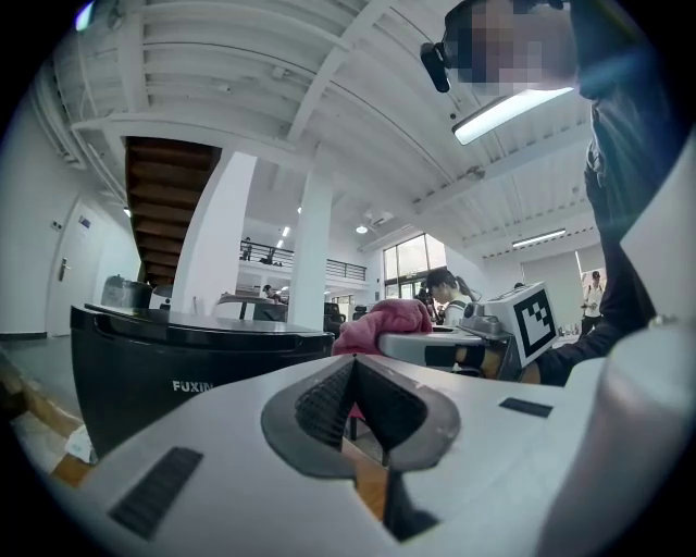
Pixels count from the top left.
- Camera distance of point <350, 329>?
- 0.16 m.
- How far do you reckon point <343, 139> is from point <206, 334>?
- 1.92 m.
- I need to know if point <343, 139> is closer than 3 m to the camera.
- Yes.
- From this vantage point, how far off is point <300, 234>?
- 1.26 m.
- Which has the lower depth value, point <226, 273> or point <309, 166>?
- Point <309, 166>.
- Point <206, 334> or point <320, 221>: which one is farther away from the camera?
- Point <320, 221>.
